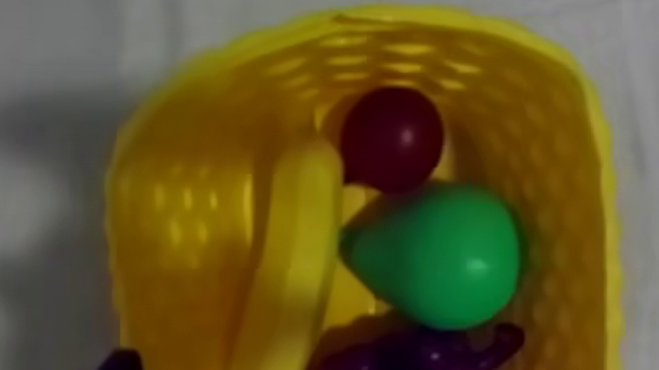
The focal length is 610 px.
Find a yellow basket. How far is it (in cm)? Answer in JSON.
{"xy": [171, 228], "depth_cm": 26.3}
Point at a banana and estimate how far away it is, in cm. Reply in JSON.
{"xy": [285, 285], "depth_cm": 26.6}
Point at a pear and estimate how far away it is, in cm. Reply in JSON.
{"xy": [441, 255], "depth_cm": 25.5}
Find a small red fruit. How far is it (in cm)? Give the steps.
Pixel: (391, 136)
Endpoints: (391, 87), (391, 193)
Size in the image = 193 - 87 = 106 px
Actual size: about 5.0 cm
Distance = focal length * actual size / size in the image = 610 * 5.0 / 106 = 28.8 cm
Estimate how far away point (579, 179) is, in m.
0.219
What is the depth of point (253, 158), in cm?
30.0
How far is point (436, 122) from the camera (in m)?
0.282
